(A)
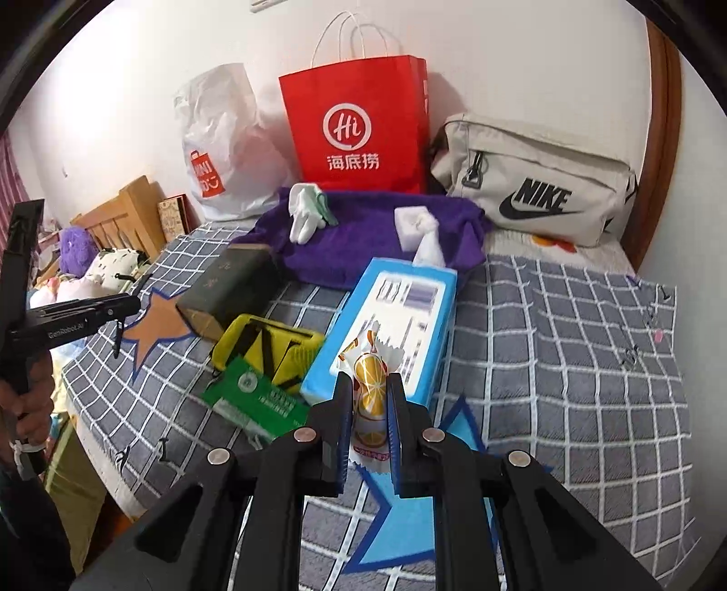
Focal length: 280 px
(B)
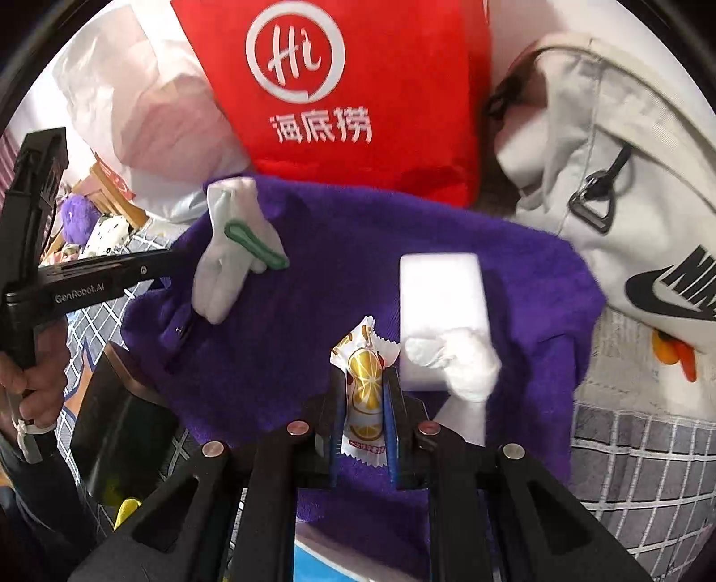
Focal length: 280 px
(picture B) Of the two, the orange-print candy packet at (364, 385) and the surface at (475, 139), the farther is the surface at (475, 139).
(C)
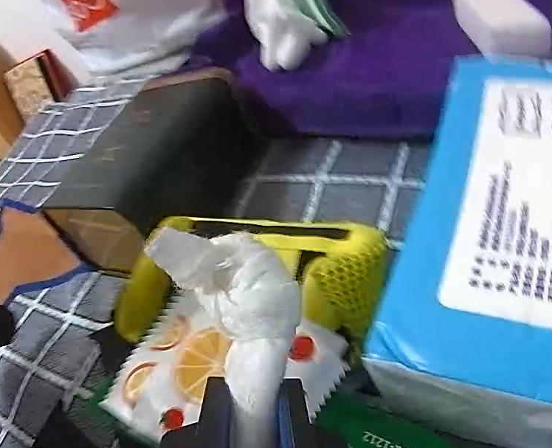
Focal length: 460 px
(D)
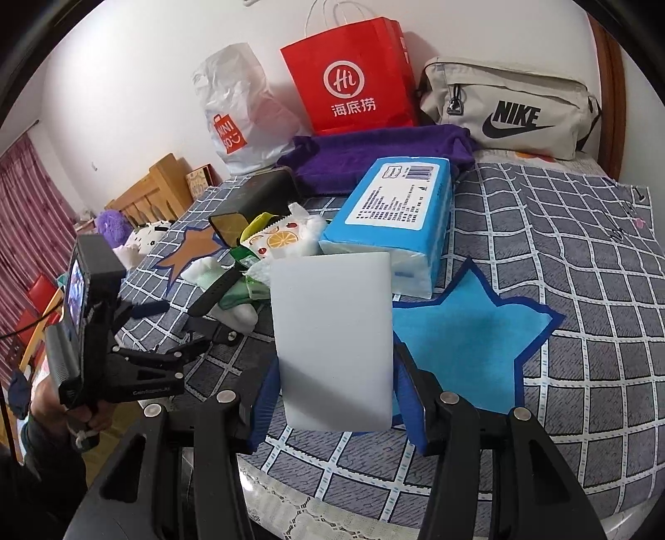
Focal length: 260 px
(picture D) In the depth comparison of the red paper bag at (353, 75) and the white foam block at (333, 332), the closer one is the white foam block.
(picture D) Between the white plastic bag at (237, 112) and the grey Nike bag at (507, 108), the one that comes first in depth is the grey Nike bag.
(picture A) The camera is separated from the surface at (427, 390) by 19 cm.
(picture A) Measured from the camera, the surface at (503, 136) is 33 cm away.
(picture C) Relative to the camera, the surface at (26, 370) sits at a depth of 23 cm.
